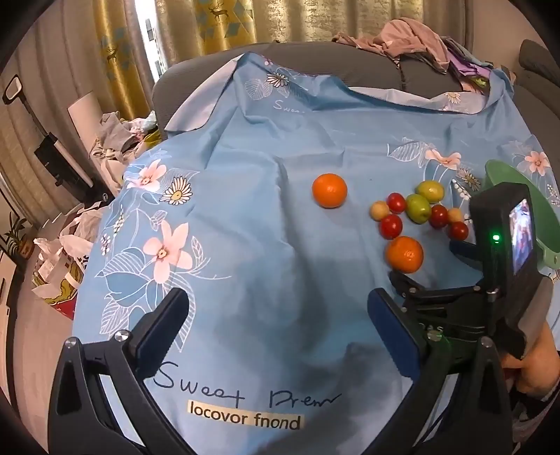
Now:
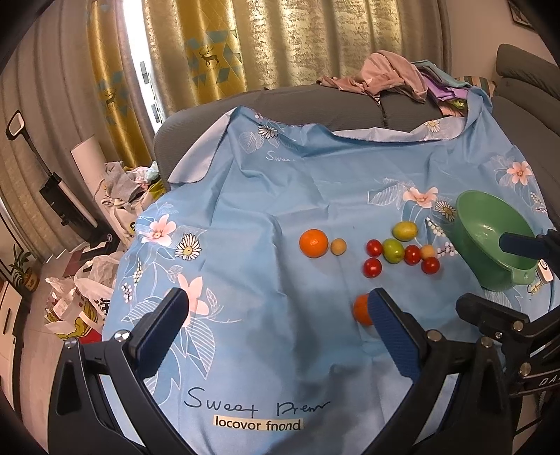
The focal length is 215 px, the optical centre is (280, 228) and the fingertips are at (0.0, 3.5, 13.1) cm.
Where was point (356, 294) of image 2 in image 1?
[374, 254]
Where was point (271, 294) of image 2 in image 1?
[269, 245]
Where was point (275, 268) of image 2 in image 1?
[279, 214]
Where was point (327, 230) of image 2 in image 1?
[341, 179]
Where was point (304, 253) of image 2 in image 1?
[317, 201]
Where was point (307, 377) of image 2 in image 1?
[313, 358]
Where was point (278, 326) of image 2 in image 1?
[277, 286]
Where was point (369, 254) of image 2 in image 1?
[390, 210]
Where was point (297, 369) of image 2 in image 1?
[300, 347]
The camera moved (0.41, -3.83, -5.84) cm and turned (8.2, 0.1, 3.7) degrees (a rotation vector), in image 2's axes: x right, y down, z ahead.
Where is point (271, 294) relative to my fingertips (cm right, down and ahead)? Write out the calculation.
Match in image 1: (269, 245)
Lens distortion: too large to triangulate
Depth ≈ 27.4 cm
Right of the camera ≈ -1.3 cm
Down from the camera ≈ 8.7 cm
From the fingertips = (right, down, depth) − fingertips = (-1.3, 8.7, 27.4) − (0.0, 3.5, 13.1) = (-1.3, 5.2, 14.3) cm
Would the fingertips close on that exact spot? no
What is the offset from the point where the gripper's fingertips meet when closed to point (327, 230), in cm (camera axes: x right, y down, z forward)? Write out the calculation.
Match in image 1: (341, 179)
Lens distortion: too large to triangulate
Depth ≈ 37.9 cm
Right of the camera ≈ 8.4 cm
Down from the camera ≈ 0.2 cm
From the fingertips = (right, down, depth) − fingertips = (8.4, 0.2, 37.9) − (0.0, 3.5, 13.1) = (8.4, -3.3, 24.8) cm
Would the fingertips close on that exact spot? no
